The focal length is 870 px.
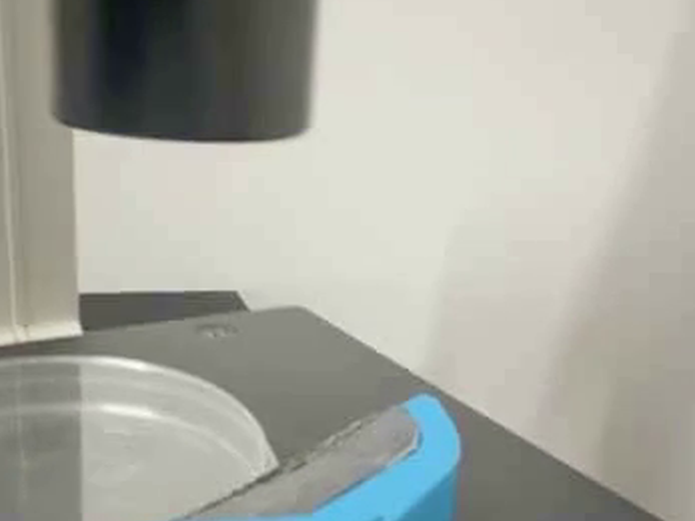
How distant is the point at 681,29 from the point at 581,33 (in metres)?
0.040

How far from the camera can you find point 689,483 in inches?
10.60

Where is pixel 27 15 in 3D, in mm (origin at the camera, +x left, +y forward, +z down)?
(90, 247, -69)

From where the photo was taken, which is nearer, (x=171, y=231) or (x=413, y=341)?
(x=413, y=341)

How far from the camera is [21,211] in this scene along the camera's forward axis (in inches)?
10.17

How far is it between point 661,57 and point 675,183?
0.039m

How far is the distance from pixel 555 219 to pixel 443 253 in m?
0.071

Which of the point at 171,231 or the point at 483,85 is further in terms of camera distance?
the point at 171,231

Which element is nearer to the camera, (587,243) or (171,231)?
(587,243)

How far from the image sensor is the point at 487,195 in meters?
0.353

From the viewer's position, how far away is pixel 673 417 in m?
0.276

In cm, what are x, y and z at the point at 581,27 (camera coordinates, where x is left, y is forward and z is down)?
(-7.8, 30.3, -7.7)

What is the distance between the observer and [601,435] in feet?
0.999

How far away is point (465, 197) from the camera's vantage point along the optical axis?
1.201 feet

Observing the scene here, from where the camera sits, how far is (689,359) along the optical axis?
0.887 ft

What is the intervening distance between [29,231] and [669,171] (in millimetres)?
196

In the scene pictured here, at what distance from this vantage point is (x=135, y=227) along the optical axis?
23.83 inches

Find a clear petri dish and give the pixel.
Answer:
[1,451]
